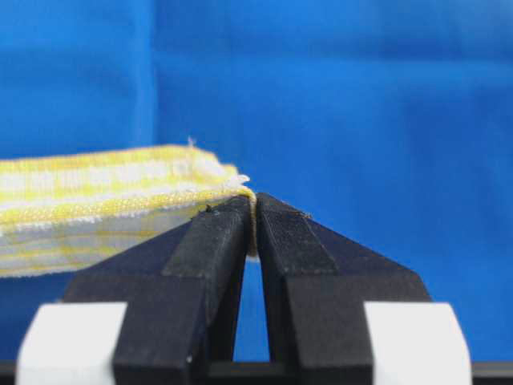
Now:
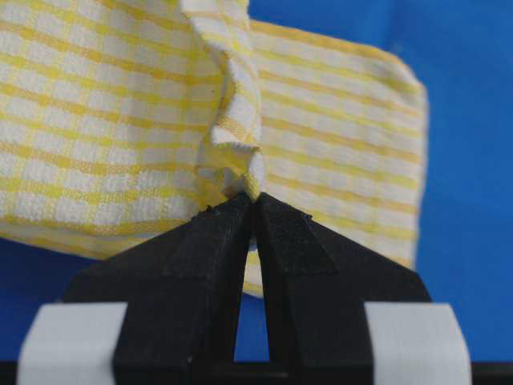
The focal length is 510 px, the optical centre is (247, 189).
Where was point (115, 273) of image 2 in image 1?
on the gripper
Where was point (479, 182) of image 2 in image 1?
hidden
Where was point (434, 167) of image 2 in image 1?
hidden
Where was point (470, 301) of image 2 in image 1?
out of view
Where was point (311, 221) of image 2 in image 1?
on the gripper
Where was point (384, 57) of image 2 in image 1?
[156, 154]
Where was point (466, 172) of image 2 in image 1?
hidden
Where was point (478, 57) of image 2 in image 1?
[268, 113]
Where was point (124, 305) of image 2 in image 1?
on the gripper
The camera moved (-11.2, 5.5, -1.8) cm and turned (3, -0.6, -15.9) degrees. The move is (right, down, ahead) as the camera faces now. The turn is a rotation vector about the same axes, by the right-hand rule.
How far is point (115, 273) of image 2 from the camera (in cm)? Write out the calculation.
In image 1: it moves with the camera, so can't triangulate
Estimated depth ≈ 9.3 cm
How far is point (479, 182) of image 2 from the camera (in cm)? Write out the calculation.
In image 1: hidden, so can't triangulate
Estimated depth ≈ 27.0 cm
